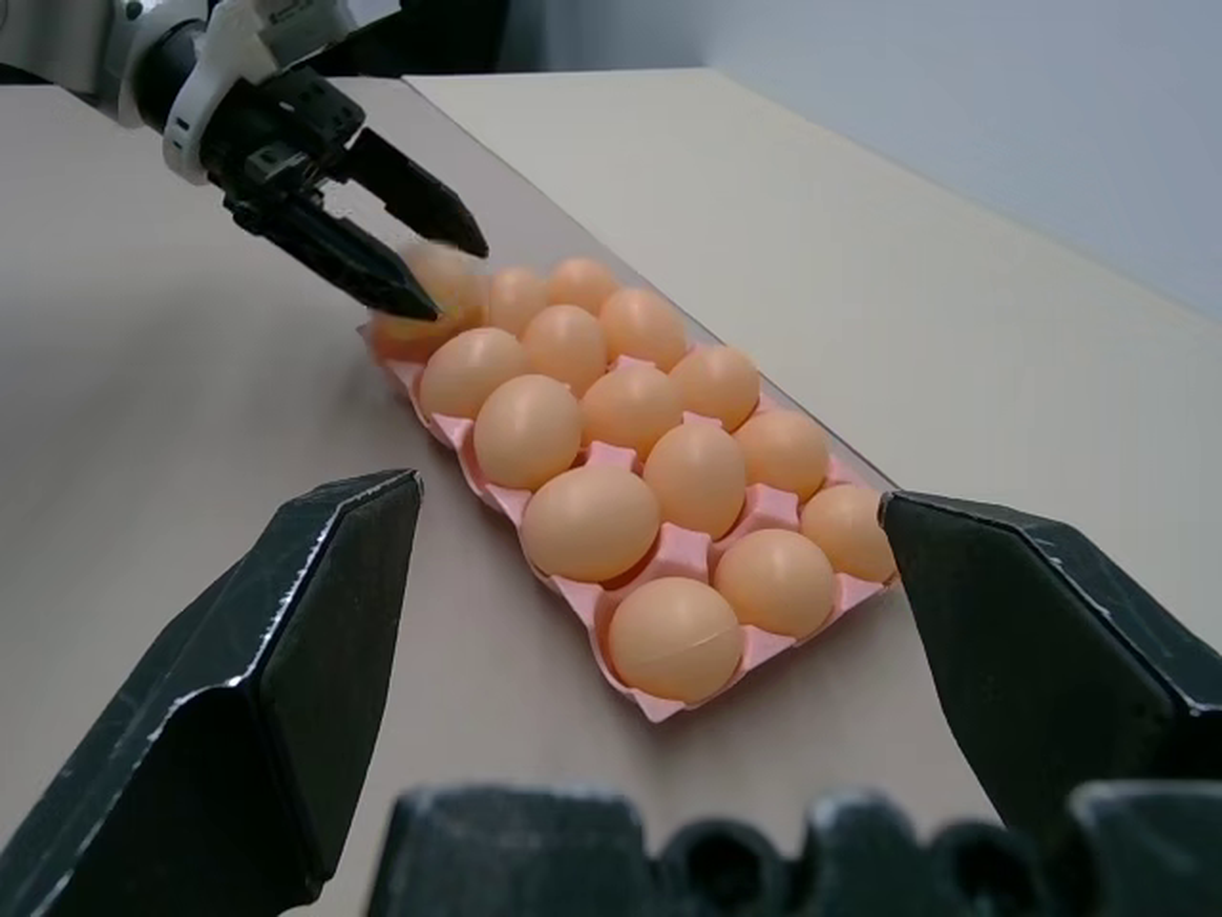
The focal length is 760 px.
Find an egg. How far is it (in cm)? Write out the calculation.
Position in the image: (673, 635)
Endpoints: (610, 625), (741, 651)
Apparent size = sqrt((741 - 610)^2 + (651 - 625)^2) = 134 px
Actual size: about 4.0 cm
Distance from the camera = focal length * actual size / apparent size = 760 * 4.0 / 134 = 22.7 cm
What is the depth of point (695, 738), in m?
0.24
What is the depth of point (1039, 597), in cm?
7.0
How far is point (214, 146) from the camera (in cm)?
27.1
